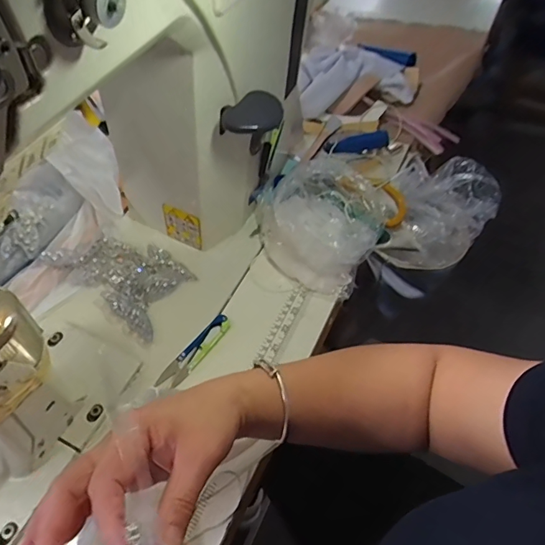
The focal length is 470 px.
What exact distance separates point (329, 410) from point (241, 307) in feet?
0.666

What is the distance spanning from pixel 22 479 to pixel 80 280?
21.1 cm

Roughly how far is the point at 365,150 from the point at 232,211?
23.7 cm

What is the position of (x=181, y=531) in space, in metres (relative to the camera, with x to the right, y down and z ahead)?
(-0.050, 0.141, 0.258)

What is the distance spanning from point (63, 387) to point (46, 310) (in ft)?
0.331

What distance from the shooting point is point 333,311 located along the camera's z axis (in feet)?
1.785

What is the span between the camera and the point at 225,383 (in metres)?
0.329

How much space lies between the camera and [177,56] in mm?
381

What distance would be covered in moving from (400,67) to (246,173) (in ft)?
1.342

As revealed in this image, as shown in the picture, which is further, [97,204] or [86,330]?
[97,204]

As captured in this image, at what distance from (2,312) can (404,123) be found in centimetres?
61.8

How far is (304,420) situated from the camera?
1.175 feet

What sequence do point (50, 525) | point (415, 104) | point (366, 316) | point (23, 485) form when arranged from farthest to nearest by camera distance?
point (415, 104) > point (366, 316) > point (23, 485) > point (50, 525)

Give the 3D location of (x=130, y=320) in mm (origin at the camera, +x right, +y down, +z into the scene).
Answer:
(-153, 51, 507)

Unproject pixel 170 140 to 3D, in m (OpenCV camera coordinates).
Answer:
(-0.099, -0.127, 0.456)

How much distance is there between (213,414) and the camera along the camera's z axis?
0.998 feet

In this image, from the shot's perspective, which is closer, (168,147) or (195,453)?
(195,453)

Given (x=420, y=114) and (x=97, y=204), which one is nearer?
(x=97, y=204)

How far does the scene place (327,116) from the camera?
0.750m

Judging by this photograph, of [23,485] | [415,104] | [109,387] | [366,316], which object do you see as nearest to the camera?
[23,485]

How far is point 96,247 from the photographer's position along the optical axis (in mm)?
529

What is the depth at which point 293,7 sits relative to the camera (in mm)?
462

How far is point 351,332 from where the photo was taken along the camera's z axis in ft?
2.371
